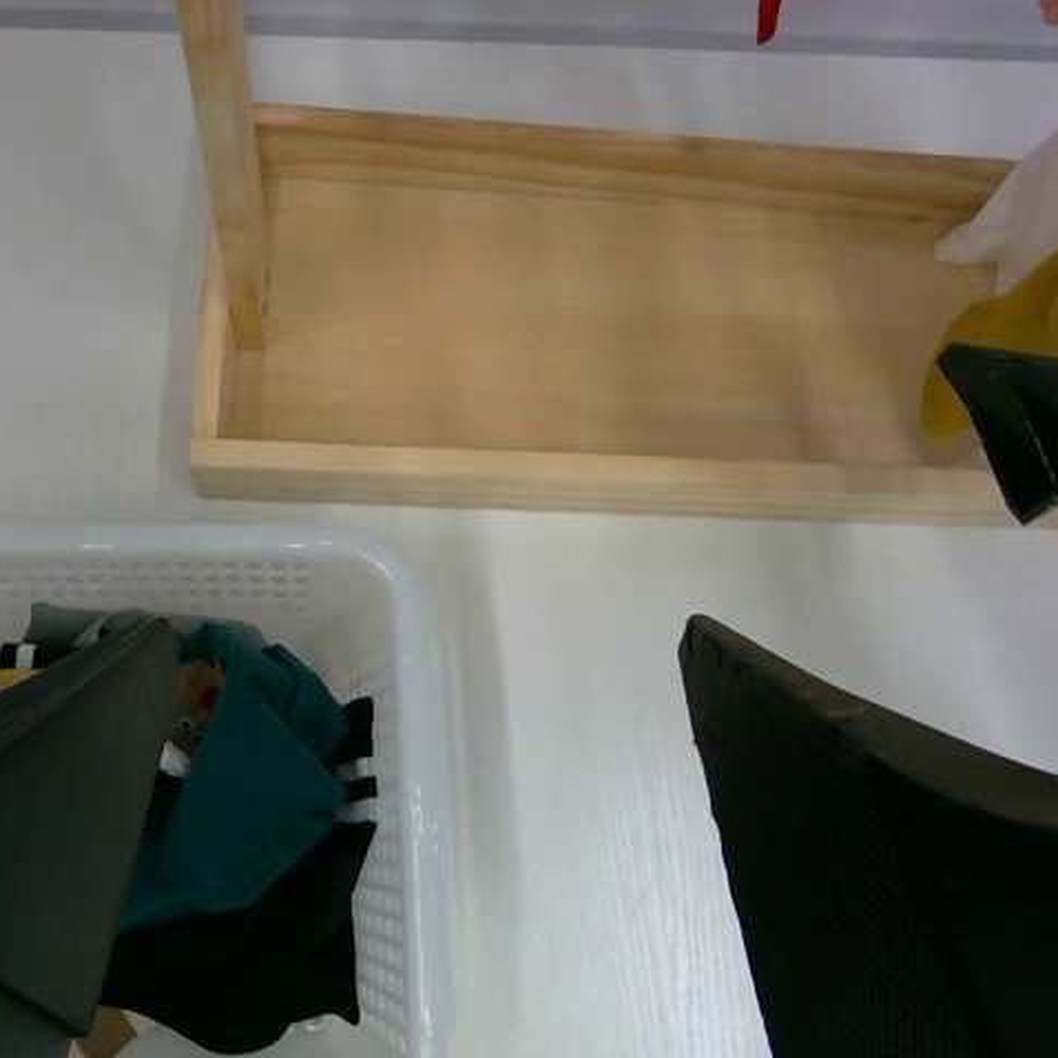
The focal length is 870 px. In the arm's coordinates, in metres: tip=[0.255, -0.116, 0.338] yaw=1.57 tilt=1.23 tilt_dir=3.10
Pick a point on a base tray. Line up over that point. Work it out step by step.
Base tray: at (581, 328)
Spot straight below the gripper: (363, 767)
Error right in the image ≈ 0.134 m
Error up in the image ≈ 0.273 m
Image right, in the arm's axes = (cos(yaw), sin(yaw)) = (cos(1.57), sin(1.57)) = (0.001, 1.000)
Image up, in the arm's axes = (-sin(yaw), cos(yaw)) = (-1.000, 0.001)
Move = error right × image right + error up × image up = 0.134 × (0.001, 1.000) + 0.273 × (-1.000, 0.001) = (-0.273, 0.134) m
New position = tip + move = (0.255, -0.116) + (-0.273, 0.134) = (-0.018, 0.018) m
Distance to move = √((-0.273)² + 0.134²) = 0.304 m
Already lined up (within 0.02 m)? 0.304 ≥ 0.02, so no
